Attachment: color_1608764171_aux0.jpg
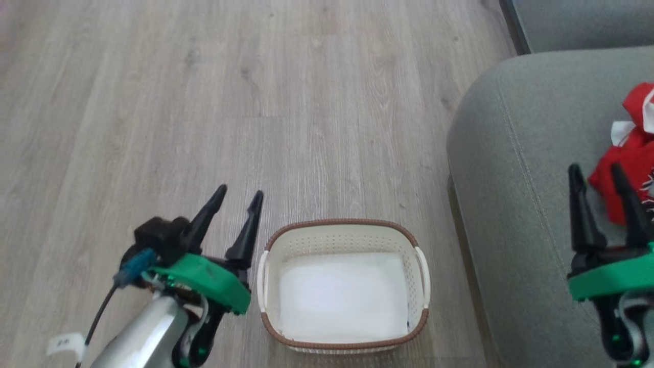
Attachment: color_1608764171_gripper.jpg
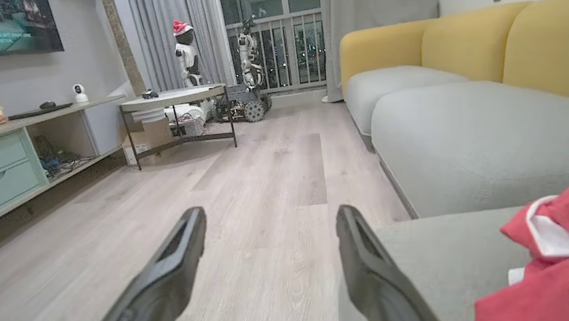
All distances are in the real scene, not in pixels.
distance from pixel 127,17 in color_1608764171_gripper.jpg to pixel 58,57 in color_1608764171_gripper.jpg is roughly 1.04 m
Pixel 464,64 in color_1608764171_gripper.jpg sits 1.91 m from the camera.
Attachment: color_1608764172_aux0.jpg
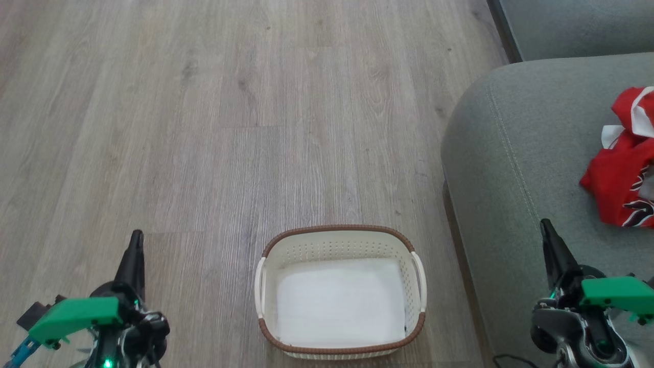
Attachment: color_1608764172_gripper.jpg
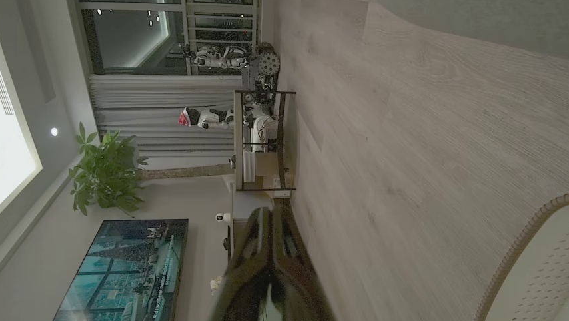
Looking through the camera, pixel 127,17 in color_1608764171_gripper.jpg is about 3.13 m away.
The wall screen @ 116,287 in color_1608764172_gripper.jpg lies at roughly 2.20 m from the camera.
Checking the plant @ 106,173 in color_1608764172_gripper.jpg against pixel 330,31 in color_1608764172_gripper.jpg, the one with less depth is pixel 330,31 in color_1608764172_gripper.jpg.
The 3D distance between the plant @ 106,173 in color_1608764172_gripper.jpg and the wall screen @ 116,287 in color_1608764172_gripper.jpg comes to 1.18 m.
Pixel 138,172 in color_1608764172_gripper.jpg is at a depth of 3.04 m.
